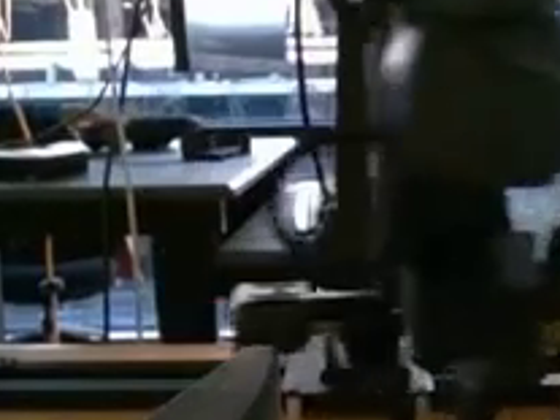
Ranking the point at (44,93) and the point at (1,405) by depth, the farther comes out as the point at (44,93).
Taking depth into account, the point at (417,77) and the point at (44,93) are 317.7 cm apart.
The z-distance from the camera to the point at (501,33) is 28.3 cm.
